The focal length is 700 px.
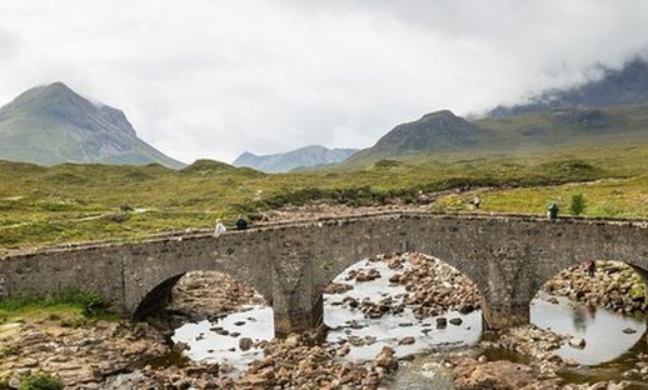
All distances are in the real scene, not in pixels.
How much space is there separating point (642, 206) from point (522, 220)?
35841 millimetres

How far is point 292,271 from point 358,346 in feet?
18.6

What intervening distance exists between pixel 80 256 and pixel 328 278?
14.5 meters

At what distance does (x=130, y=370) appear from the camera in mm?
35652

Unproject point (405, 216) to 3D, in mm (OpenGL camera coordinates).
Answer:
(4729, -1275, -40370)

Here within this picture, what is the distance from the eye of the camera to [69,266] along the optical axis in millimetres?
41628

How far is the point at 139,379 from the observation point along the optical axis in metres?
34.3

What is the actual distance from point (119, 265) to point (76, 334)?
498 cm

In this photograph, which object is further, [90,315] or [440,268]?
[440,268]

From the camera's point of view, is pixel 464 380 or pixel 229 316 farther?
pixel 229 316

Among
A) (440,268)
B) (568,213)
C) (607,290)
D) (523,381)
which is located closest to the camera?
(523,381)

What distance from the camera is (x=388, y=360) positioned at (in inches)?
1351

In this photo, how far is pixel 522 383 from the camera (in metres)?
30.7

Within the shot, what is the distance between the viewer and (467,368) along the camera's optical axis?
32.9 m

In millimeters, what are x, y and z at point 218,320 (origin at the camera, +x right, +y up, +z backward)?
(-6884, -8230, -46112)

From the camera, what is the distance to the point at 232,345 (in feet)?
131

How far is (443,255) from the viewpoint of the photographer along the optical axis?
39666 millimetres

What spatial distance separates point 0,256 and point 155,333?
10.4m

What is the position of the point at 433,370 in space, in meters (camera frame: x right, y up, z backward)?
(5.29, -8.49, -33.72)

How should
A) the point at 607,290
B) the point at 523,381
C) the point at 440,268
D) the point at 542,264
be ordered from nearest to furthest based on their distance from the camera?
the point at 523,381 < the point at 542,264 < the point at 607,290 < the point at 440,268

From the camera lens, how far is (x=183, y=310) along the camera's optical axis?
47817 mm

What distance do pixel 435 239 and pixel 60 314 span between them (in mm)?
21506

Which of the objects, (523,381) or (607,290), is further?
(607,290)
